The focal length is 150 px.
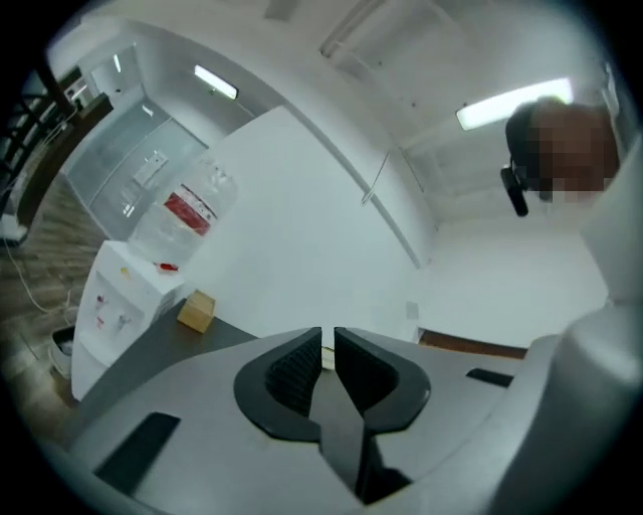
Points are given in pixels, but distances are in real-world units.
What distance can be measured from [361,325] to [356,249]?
0.645 metres

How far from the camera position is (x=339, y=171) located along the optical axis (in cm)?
107.5

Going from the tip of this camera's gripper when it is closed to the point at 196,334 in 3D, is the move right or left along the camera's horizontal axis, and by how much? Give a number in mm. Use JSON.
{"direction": "left", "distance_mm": 460}

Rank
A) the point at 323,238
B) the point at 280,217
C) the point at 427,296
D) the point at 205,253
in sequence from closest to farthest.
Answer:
1. the point at 205,253
2. the point at 280,217
3. the point at 323,238
4. the point at 427,296

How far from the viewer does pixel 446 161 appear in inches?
54.64

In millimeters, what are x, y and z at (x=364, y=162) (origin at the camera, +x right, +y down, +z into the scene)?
(372, -863, 1229)

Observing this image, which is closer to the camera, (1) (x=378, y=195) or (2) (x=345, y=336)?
(2) (x=345, y=336)

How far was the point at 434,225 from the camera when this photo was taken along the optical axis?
205.7 cm

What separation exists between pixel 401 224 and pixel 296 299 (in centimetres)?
130.1

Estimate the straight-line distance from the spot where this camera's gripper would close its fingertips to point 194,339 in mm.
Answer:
560

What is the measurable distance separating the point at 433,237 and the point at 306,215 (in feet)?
6.867

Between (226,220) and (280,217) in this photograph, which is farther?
(280,217)

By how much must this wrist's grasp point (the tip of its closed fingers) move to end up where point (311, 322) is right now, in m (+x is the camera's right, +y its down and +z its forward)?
(-0.085, 0.384, 0.850)

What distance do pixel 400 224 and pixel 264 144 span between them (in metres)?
1.412

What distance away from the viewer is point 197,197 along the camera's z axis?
40.6 cm

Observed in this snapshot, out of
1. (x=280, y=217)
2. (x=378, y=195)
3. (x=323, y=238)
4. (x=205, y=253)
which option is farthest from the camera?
(x=378, y=195)

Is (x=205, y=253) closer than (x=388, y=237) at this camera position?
Yes

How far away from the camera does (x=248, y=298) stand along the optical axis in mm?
742

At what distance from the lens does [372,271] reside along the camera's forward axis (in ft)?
4.148

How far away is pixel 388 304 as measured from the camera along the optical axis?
1.409m

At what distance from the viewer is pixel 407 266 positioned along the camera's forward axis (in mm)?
1621

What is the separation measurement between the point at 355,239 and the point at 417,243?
1.053 m

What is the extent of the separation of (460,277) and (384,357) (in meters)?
2.187

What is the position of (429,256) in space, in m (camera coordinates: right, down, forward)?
(1.518, 0.003, 1.914)

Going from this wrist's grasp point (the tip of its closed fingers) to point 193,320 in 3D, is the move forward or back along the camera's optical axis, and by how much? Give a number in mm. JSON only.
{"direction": "forward", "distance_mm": 305}

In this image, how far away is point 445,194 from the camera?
171.8 cm

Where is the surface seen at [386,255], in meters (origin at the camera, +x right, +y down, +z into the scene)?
(0.595, -0.007, 1.372)
